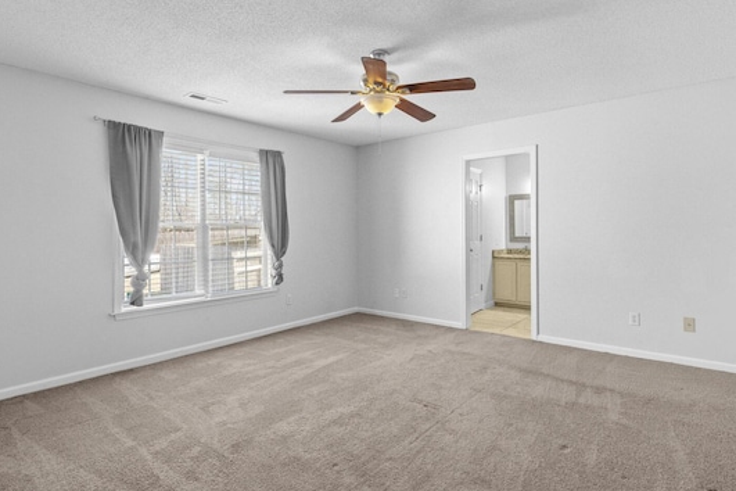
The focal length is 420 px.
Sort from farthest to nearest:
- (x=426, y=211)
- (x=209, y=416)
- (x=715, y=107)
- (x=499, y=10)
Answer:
(x=426, y=211) → (x=715, y=107) → (x=209, y=416) → (x=499, y=10)

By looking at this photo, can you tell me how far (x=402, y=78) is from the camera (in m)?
3.50

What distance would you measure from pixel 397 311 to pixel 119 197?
3.70 m

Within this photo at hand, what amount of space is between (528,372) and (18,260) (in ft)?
13.9

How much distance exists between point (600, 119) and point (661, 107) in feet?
1.68

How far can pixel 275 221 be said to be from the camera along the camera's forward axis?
16.9ft

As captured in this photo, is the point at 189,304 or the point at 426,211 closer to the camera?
the point at 189,304

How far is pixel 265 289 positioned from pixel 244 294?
315 millimetres

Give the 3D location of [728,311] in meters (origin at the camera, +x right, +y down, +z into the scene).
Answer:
(3.10, 0.56, 3.64)

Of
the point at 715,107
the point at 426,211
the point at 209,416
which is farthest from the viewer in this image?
the point at 426,211

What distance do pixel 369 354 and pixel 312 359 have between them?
0.57m

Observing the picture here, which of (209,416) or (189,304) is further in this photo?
(189,304)

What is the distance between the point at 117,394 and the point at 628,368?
4.26 meters

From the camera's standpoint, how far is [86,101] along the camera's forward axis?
362cm

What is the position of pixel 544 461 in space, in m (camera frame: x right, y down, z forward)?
(0.94, 1.15, 2.30)

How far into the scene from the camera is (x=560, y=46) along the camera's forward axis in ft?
9.52

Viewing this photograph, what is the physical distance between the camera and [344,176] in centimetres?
616

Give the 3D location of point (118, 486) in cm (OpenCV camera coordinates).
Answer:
(-123, 118, 213)

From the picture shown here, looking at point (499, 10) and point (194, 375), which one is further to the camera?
point (194, 375)

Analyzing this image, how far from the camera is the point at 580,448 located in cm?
243

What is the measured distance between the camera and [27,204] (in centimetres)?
332

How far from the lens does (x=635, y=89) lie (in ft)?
12.5

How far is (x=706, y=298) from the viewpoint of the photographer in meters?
3.74
